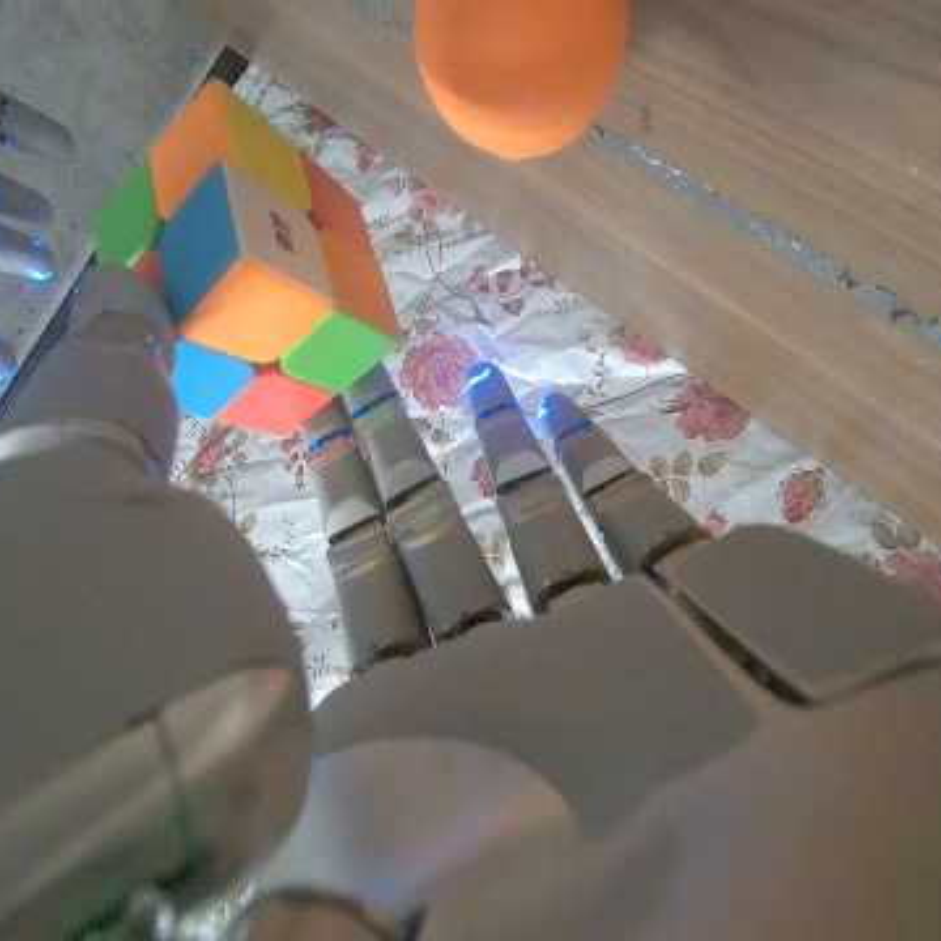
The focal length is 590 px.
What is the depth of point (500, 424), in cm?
15.7
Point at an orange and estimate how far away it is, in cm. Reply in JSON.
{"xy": [521, 56], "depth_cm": 19.1}
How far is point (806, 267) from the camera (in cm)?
27.8
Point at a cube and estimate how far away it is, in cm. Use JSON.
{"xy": [220, 132], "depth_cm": 12.3}
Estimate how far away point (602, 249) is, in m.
0.441
